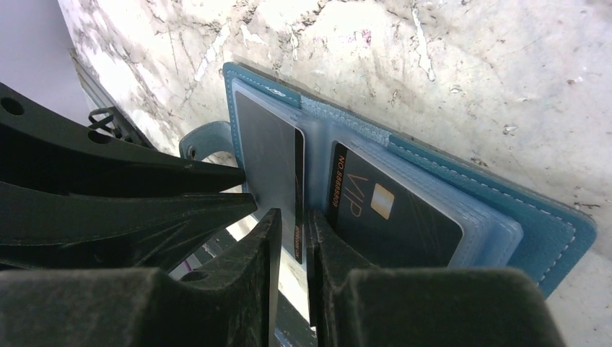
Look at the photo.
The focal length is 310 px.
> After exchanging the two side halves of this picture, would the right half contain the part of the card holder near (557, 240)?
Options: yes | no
no
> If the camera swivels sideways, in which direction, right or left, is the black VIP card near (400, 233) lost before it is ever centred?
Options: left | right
left
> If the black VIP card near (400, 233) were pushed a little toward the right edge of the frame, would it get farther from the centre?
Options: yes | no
yes
